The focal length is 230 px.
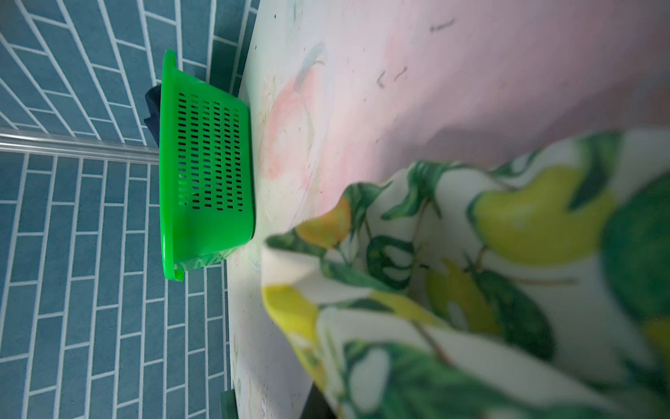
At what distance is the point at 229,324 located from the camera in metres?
0.532

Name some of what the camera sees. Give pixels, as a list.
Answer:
- lemon-print skirt [508,271]

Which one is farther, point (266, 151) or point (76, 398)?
point (76, 398)

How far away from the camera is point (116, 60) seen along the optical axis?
0.369m

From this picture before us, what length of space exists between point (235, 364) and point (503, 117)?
56.9cm

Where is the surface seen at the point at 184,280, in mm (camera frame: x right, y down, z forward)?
(-384, 152, 594)

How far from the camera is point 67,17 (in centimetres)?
30.4

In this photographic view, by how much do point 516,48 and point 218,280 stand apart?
0.705 m

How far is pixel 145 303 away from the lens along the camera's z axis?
1.798 feet

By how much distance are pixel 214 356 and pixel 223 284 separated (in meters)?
0.163

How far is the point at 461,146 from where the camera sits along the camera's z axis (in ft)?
0.245

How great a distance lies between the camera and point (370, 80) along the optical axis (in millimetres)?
112

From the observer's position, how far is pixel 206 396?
1.842ft

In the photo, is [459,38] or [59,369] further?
[59,369]

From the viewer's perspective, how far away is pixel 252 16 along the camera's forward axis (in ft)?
1.091

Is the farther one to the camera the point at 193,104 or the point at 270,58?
the point at 193,104

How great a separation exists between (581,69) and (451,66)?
0.112ft

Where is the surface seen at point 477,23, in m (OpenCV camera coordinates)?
(0.042, -0.054, 0.070)
